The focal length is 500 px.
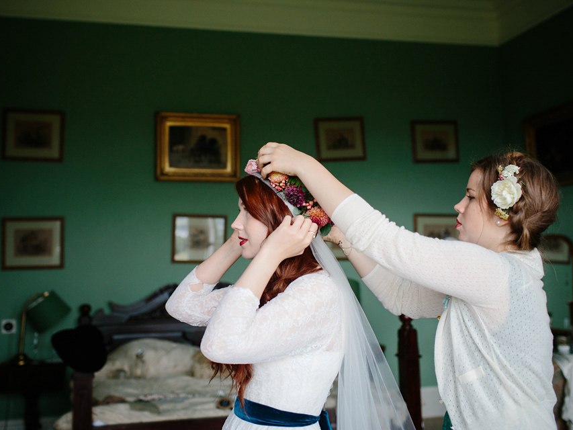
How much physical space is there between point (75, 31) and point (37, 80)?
591 mm

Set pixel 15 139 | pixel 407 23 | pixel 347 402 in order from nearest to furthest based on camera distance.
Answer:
1. pixel 347 402
2. pixel 15 139
3. pixel 407 23

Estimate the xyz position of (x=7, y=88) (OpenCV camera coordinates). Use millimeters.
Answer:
(-2553, -1160, 4472)

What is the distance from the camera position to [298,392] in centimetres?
148

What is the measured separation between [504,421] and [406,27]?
4.81 m

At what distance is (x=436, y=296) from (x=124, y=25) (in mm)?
4280

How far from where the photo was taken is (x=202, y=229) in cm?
472

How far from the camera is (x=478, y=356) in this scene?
4.51 ft

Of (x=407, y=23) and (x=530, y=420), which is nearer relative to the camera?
(x=530, y=420)

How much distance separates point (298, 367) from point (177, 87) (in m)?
3.90

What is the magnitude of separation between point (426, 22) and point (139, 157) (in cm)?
336

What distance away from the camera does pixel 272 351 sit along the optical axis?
1.28 meters

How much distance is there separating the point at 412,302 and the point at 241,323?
0.73 metres

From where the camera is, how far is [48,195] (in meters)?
4.47

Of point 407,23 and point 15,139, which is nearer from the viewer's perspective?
point 15,139

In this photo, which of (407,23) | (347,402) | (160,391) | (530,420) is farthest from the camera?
(407,23)

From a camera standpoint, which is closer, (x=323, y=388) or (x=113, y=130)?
(x=323, y=388)

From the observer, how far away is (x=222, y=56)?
194 inches

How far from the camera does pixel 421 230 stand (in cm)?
514

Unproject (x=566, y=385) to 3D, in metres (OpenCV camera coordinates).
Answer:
(1.91, 1.17, 3.43)

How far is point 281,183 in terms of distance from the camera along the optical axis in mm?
1493

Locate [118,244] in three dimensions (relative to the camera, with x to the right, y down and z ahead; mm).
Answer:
(-1569, 273, 4587)

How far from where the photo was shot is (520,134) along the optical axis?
520cm
